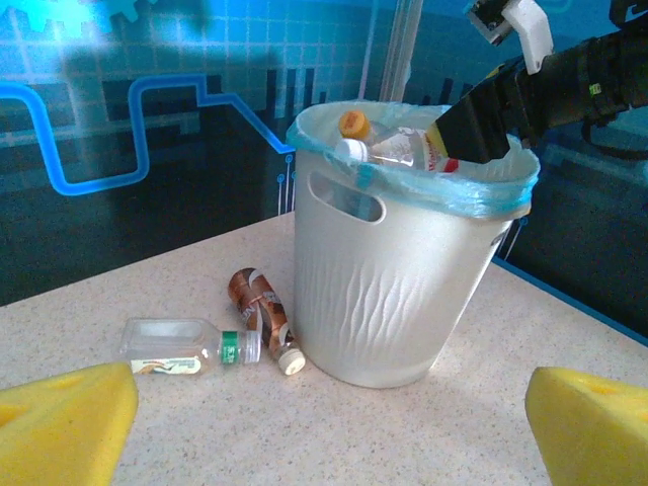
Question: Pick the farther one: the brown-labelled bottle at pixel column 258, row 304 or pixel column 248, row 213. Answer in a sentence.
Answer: Comparing the brown-labelled bottle at pixel column 258, row 304 with pixel column 248, row 213, the object at greater depth is pixel column 248, row 213.

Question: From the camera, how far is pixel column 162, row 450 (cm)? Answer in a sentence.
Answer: Pixel column 162, row 450 appears at a camera distance of 41.2 centimeters.

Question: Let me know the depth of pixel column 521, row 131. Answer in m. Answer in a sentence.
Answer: The distance between the lens and pixel column 521, row 131 is 0.313 meters.

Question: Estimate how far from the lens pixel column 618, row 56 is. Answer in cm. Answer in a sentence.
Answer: Relative to the camera, pixel column 618, row 56 sits at a depth of 27.1 centimeters.

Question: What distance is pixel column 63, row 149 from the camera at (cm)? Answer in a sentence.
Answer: Pixel column 63, row 149 sits 51.3 centimeters from the camera.

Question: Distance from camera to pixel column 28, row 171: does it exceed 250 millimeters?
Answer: yes

